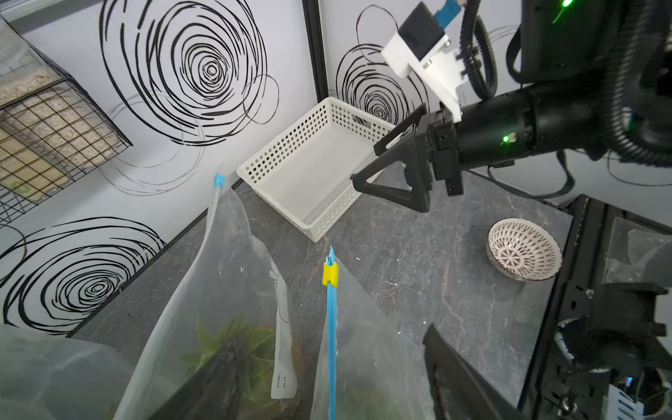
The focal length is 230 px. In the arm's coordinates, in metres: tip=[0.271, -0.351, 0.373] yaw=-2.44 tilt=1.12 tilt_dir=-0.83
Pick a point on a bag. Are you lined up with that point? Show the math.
Bag: pixel (227, 302)
Spot straight below the gripper: (351, 387)
Error right in the image ≈ -0.118 m
Error up in the image ≈ 0.058 m
Image right, in the arm's axes = (cos(yaw), sin(yaw)) = (cos(-2.44), sin(-2.44)) = (-0.764, -0.645)
Image up, in the arm's axes = (-sin(yaw), cos(yaw)) = (0.645, -0.764)
Move = error right * image right + error up * image up = -0.118 * (-0.764, -0.645) + 0.058 * (0.645, -0.764) = (0.128, 0.032) m
Goal = tip + move = (0.271, -0.351) + (0.128, 0.032) = (0.399, -0.319) m
Length of the move = sqrt(0.128^2 + 0.032^2) = 0.132 m
Lined up (within 0.02 m)? 0.132 >= 0.02, so no
